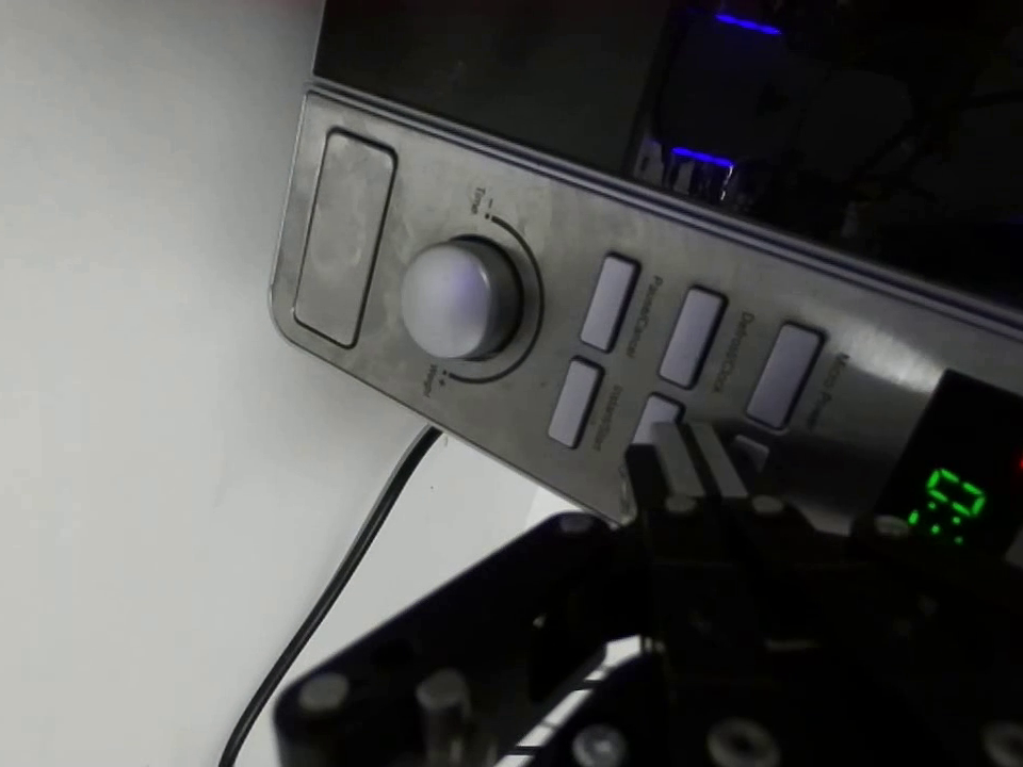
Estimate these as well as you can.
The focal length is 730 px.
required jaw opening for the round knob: 3.2 centimeters.
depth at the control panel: 16.7 centimeters.
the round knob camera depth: 18.1 centimeters.
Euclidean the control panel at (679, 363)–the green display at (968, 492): 6.3 centimeters.
